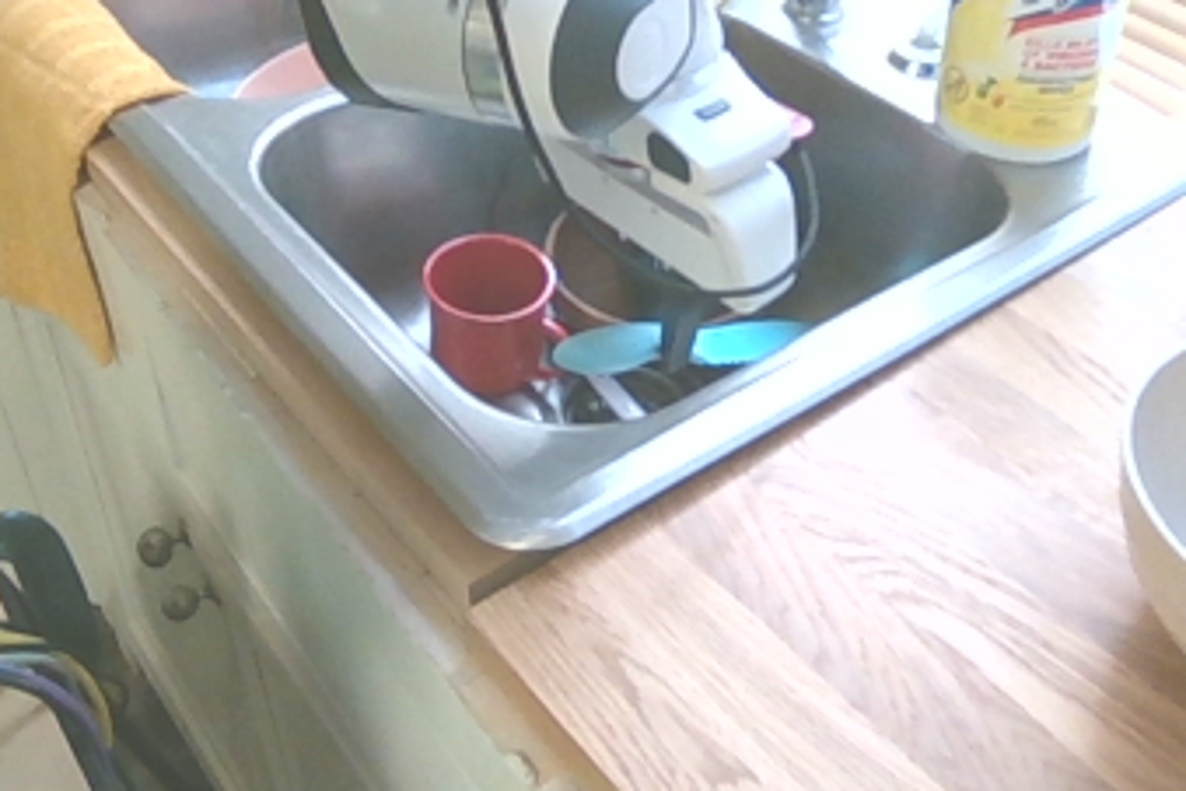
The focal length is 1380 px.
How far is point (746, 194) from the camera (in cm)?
70.7
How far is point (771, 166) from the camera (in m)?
0.72
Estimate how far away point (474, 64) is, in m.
0.62
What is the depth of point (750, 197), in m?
0.71
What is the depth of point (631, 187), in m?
0.79
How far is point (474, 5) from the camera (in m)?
0.61
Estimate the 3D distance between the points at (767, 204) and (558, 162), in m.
0.18
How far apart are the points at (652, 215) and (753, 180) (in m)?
0.09
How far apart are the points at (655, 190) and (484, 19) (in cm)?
19.2
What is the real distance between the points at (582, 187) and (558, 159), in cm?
2.5
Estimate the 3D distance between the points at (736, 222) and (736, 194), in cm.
1.4
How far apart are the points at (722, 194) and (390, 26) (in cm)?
18.8
